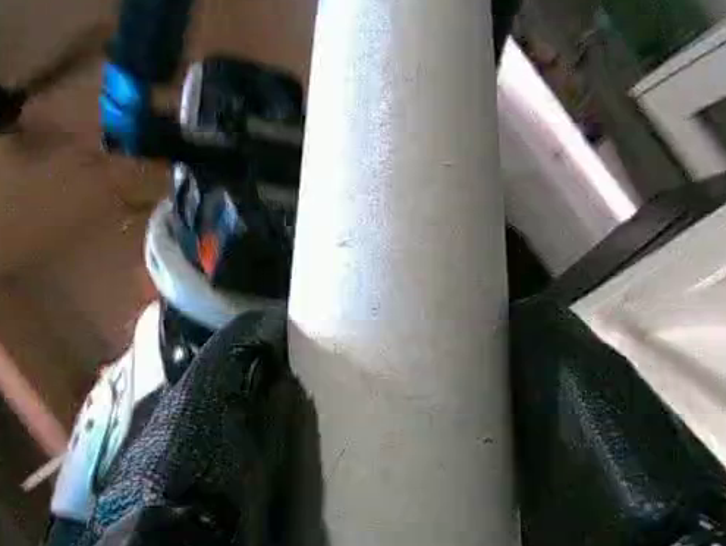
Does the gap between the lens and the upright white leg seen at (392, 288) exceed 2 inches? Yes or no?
yes
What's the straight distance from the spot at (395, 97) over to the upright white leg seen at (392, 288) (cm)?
roughly 3.7 centimeters
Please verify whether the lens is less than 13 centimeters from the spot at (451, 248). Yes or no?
yes
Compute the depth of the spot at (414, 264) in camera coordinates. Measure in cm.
roughly 9.2 centimeters
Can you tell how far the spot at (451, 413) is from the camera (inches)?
roughly 3.3 inches
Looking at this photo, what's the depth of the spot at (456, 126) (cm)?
roughly 10.3 centimeters
